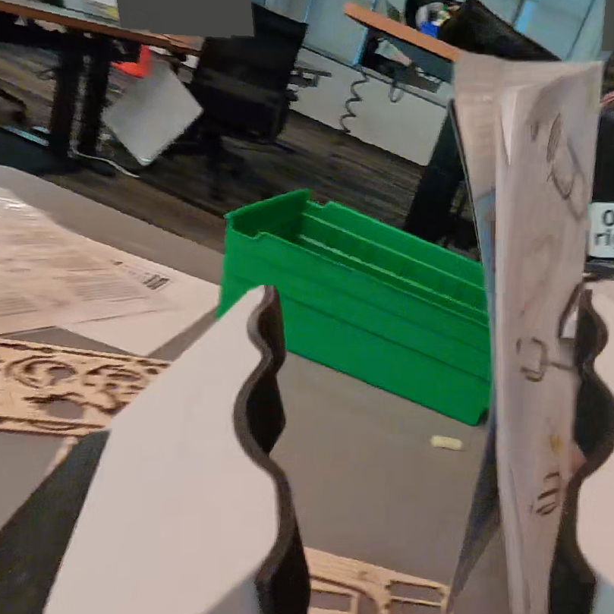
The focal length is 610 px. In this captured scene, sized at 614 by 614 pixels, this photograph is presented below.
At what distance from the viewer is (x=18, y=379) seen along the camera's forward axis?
1.450ft

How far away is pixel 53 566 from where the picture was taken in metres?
0.08

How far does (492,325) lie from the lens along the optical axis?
0.13m

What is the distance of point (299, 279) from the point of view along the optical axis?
555 millimetres

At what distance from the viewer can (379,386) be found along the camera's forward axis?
0.57m

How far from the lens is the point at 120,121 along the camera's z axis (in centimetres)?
342.6

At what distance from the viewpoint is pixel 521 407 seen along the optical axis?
0.14 m

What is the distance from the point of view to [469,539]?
17.1 cm
